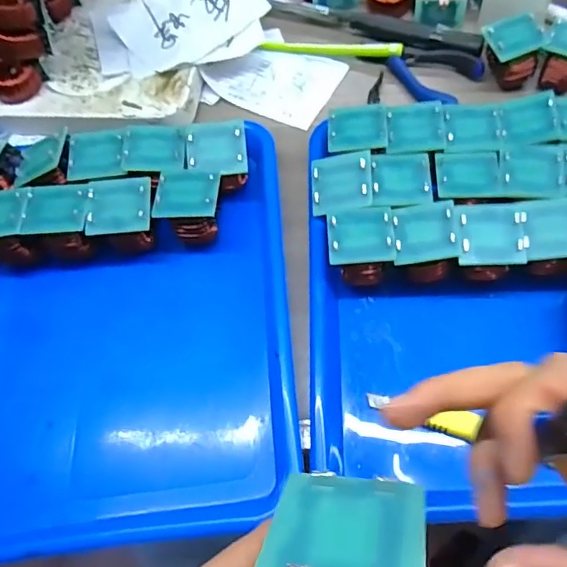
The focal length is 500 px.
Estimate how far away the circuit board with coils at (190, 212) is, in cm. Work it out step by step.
Endpoints: (186, 169), (186, 245)
Actual size ≈ 5.9 cm
Apparent size = 245 - 169 = 76 px
Distance = focal length · actual size / apparent size = 500 · 5.9 / 76 = 38.8 cm
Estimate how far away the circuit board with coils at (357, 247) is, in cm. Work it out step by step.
Endpoints: (362, 208), (362, 288)
Actual size ≈ 5.9 cm
Apparent size = 288 - 208 = 80 px
Distance = focal length · actual size / apparent size = 500 · 5.9 / 80 = 36.9 cm
